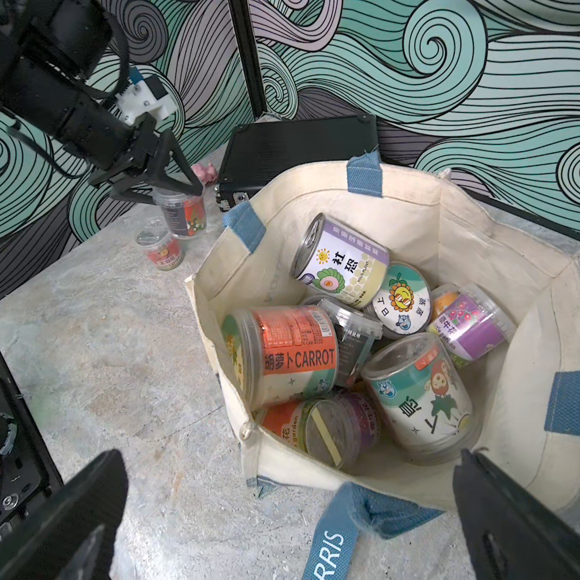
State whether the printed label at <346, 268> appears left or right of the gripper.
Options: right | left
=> right
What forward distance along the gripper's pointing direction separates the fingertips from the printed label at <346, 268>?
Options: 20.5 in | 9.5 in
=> 9.5 in
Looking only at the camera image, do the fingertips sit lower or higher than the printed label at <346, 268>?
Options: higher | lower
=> lower
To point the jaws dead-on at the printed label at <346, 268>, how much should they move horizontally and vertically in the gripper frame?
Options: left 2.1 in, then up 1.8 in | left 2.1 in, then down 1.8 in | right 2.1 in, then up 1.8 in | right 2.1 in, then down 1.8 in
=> right 2.1 in, then down 1.8 in
